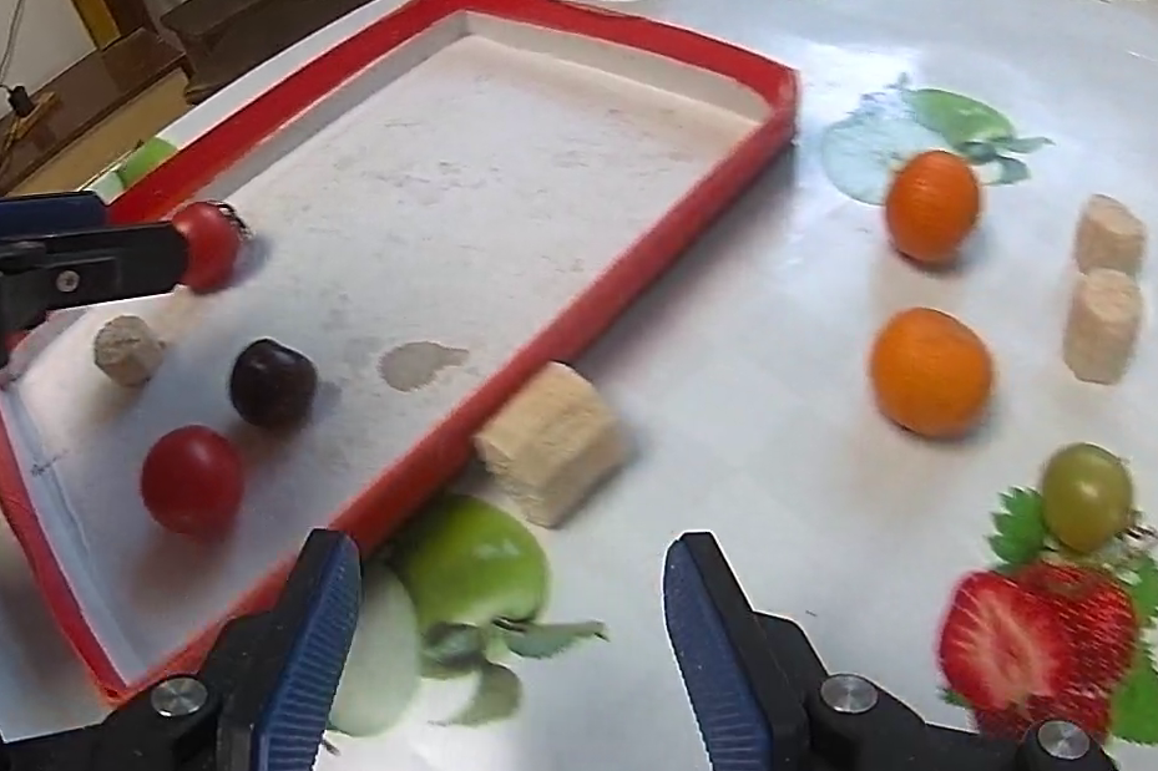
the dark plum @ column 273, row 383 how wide 2.8 cm
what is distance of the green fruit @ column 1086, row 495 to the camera 14.6 cm
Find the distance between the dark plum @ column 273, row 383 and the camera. 22.5 cm
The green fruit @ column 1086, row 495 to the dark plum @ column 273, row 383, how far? 22.8 cm
